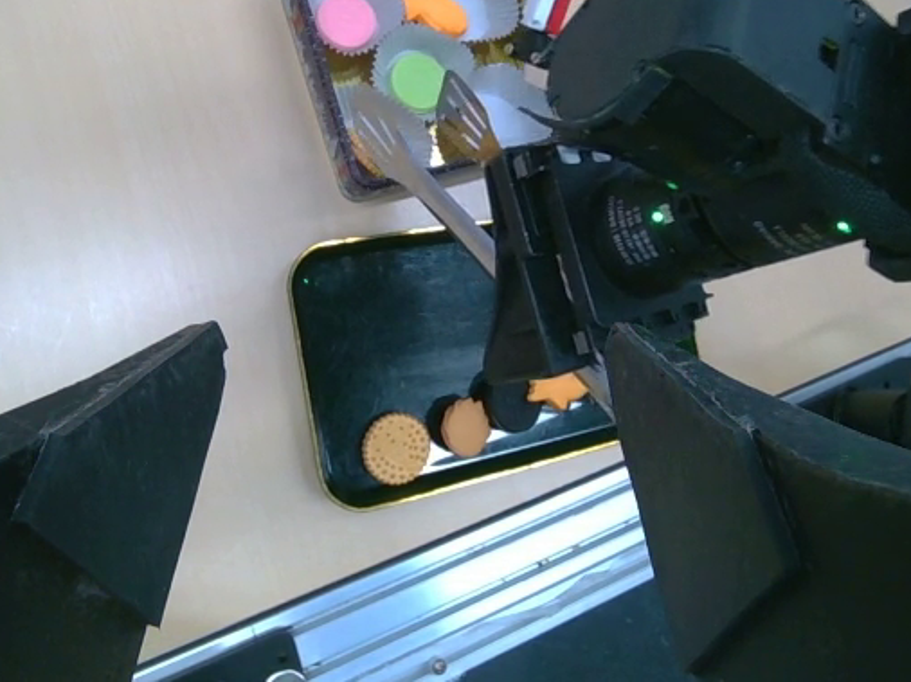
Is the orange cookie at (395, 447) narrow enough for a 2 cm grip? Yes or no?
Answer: No
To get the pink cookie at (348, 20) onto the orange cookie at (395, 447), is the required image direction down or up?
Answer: Down
